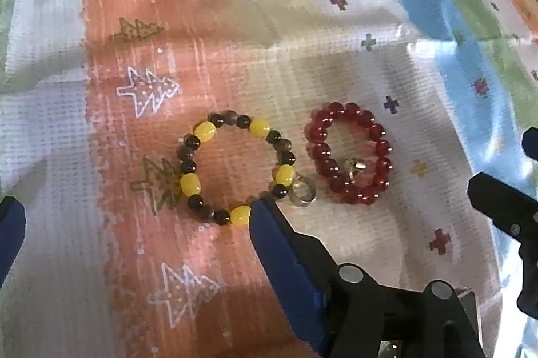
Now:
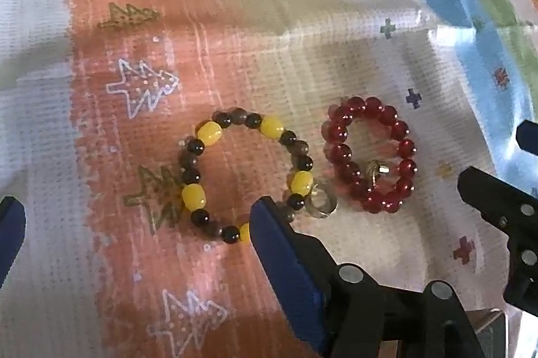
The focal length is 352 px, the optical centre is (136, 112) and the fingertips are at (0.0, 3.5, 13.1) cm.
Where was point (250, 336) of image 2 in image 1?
[239, 309]
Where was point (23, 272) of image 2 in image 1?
[40, 245]
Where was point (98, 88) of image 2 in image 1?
[109, 91]
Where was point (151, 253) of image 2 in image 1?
[153, 231]
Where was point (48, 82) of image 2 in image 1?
[66, 84]
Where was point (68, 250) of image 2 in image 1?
[81, 227]
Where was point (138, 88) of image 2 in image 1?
[143, 92]
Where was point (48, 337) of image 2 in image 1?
[61, 303]
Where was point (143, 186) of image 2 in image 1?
[146, 175]
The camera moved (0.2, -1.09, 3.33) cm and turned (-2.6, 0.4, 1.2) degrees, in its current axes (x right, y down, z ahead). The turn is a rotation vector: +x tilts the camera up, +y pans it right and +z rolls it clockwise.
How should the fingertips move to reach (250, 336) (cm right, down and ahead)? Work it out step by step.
In image 1: (239, 309)
Lens distortion: too large to triangulate
Depth by eye ≈ 15.1 cm
Right of the camera ≈ 6.0 cm
Down from the camera ≈ 11.8 cm
Offset = (right, down, depth) - fingertips = (6.0, 11.8, 15.1) - (0.0, 3.5, 13.1) = (6.0, 8.3, 2.0) cm
Between the fingers? no
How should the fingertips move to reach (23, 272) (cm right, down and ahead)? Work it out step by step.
In image 1: (40, 245)
Lens distortion: too large to triangulate
Depth by eye ≈ 16.5 cm
Right of the camera ≈ -6.0 cm
Down from the camera ≈ 8.5 cm
Offset = (right, down, depth) - fingertips = (-6.0, 8.5, 16.5) - (0.0, 3.5, 13.1) = (-6.0, 5.0, 3.4) cm
Between the fingers? no
